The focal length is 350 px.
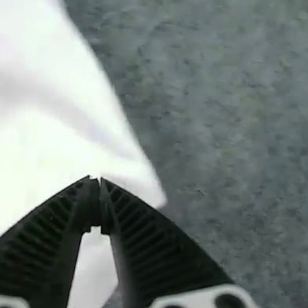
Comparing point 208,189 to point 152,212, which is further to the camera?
point 208,189

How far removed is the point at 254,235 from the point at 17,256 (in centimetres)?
15.6

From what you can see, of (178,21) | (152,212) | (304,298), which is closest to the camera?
(152,212)

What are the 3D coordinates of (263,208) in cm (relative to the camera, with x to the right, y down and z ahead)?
(6.1, 3.1, 20.9)

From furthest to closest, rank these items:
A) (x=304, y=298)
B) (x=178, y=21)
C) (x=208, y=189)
(x=304, y=298)
(x=208, y=189)
(x=178, y=21)

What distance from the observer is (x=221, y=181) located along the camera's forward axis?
199mm

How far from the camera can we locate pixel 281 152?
0.20 meters

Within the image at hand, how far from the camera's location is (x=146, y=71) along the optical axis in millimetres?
173

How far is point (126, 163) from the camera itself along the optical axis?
0.603 ft

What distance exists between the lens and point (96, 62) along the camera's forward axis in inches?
6.56

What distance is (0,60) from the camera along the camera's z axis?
15.8cm

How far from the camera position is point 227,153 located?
194mm

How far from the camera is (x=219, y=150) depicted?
19.3 cm

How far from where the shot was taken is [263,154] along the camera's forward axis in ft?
0.65

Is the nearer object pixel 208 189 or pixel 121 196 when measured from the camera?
pixel 121 196

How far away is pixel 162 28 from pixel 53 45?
52 millimetres

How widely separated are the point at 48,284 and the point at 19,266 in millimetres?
10

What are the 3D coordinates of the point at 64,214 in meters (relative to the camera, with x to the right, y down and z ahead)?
(-0.028, 0.019, 0.111)

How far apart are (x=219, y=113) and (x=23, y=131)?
9.9cm

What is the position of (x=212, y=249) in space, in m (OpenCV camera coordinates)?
(0.033, 0.055, 0.211)

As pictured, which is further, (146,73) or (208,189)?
(208,189)

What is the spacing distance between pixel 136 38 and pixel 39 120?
0.06 metres

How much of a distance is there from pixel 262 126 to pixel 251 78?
2.6 centimetres
